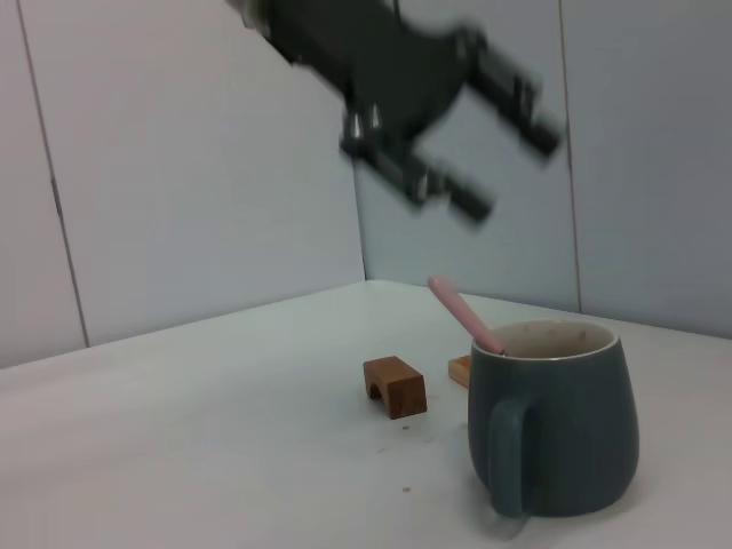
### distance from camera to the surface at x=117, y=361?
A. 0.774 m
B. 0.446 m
A

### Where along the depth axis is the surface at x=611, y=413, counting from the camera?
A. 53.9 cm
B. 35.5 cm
B

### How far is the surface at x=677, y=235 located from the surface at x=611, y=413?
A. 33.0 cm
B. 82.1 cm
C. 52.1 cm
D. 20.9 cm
A

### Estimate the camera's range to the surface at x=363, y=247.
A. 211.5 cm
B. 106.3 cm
B

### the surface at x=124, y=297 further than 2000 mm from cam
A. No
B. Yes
A

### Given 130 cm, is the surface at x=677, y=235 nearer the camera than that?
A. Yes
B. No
A

